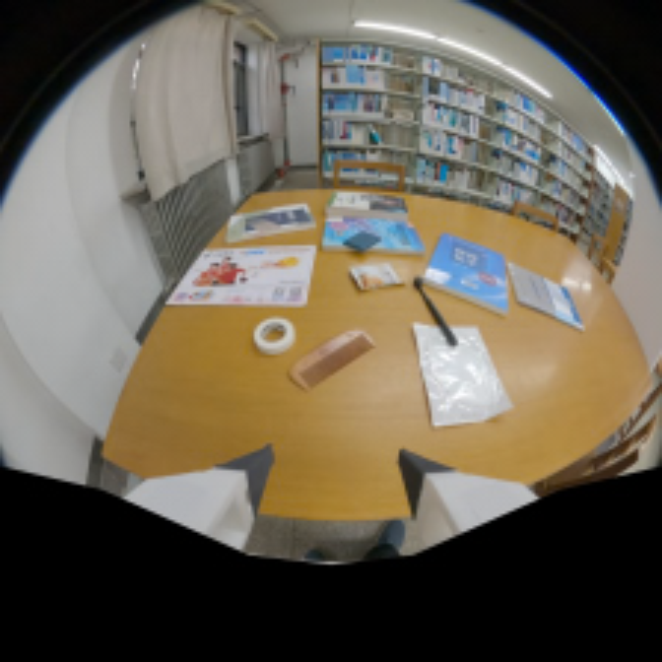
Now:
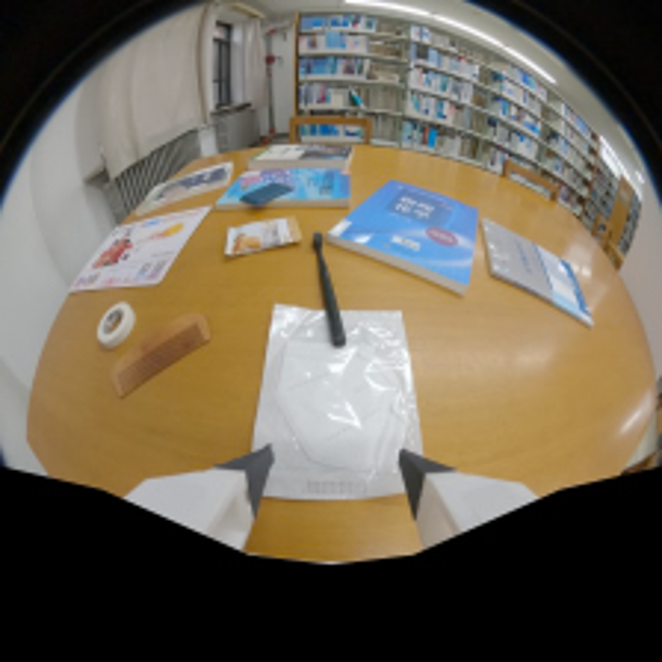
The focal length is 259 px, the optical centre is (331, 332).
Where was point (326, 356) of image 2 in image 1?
[449, 351]
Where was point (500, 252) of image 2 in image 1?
[521, 287]
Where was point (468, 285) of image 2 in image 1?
[507, 310]
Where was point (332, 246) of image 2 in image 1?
[426, 286]
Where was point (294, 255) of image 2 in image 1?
[404, 291]
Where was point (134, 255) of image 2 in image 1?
[254, 279]
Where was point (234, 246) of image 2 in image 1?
[363, 282]
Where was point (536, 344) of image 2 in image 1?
[548, 343]
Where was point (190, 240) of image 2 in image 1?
[314, 273]
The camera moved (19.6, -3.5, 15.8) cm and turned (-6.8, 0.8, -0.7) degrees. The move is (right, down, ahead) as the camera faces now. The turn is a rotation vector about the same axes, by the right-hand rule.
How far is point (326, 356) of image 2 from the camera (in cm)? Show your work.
In image 1: (449, 351)
Lens distortion: too large to triangulate
Estimated depth: about 24.5 cm
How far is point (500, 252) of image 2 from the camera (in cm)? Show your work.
In image 1: (521, 287)
Lens distortion: too large to triangulate
Estimated depth: about 35.7 cm
